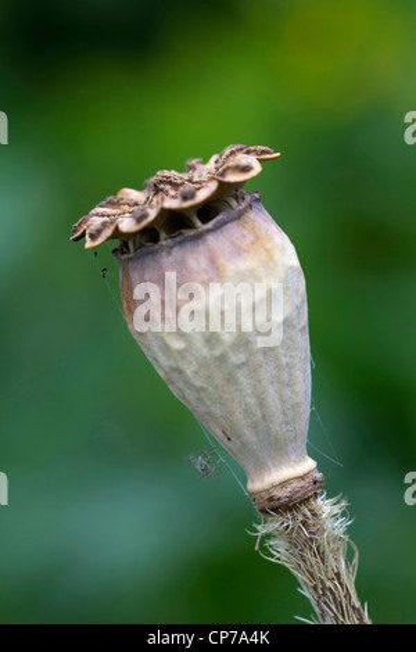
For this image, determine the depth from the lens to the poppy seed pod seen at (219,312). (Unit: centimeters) Looks like 9.5 cm.
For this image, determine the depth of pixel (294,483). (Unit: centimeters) Looks like 10.2 cm.
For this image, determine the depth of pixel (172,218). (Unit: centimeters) Looks like 9.7 cm.
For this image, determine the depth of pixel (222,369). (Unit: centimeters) Looks like 9.7 cm.
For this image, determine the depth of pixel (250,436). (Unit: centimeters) Looks like 10.1 cm.
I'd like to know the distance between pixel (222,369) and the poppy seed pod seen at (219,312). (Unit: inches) About 0.2 in, straight-line.
